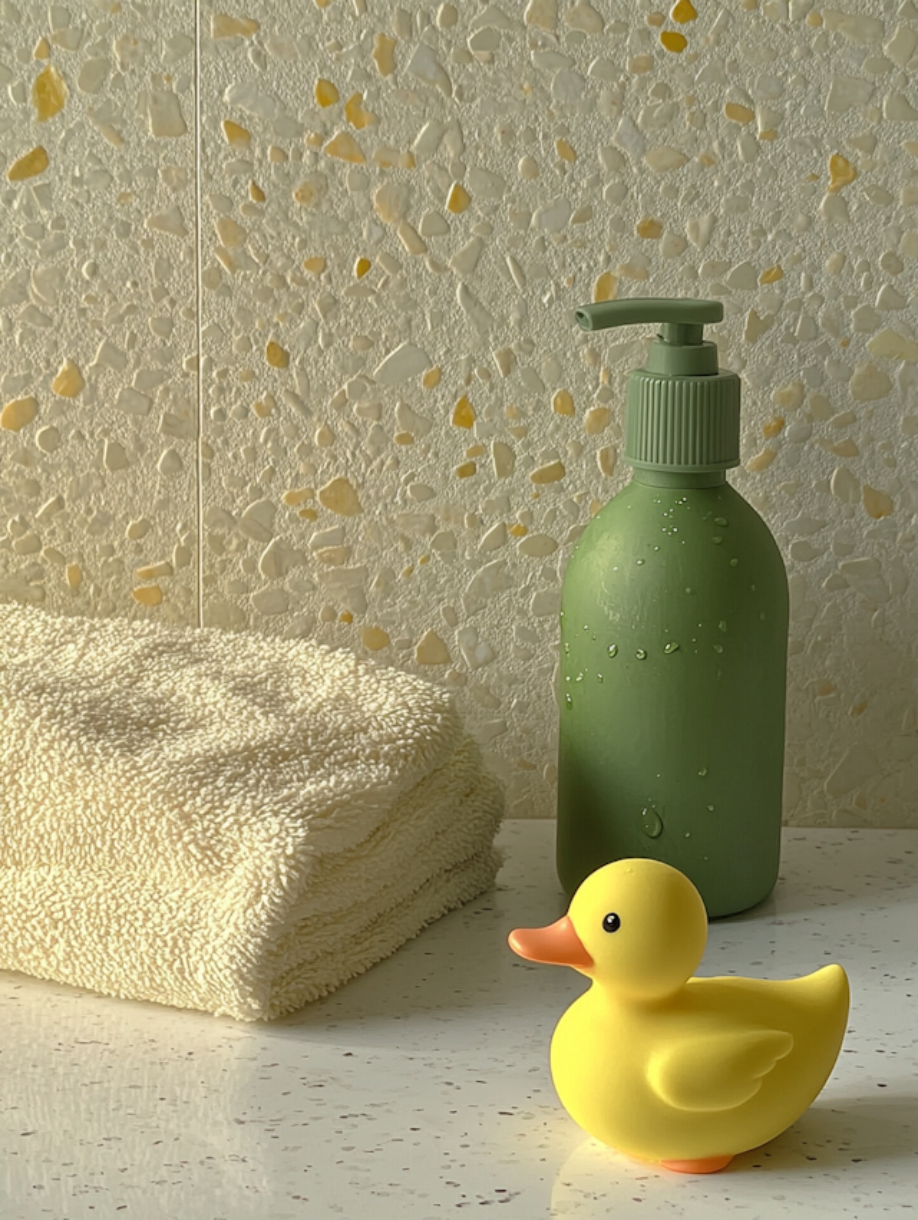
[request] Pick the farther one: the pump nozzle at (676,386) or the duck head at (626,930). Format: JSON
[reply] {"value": "pump nozzle"}
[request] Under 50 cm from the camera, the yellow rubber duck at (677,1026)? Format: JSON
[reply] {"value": false}
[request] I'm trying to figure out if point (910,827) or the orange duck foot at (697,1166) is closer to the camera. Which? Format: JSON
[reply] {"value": "orange duck foot at (697,1166)"}
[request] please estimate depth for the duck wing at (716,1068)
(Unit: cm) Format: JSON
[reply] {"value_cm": 63.3}
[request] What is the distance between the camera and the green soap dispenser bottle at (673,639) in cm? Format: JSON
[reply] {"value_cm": 77.6}
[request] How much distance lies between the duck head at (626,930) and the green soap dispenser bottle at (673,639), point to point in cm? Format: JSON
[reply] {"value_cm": 16.0}
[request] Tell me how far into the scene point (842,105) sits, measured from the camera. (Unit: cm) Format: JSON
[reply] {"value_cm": 84.5}
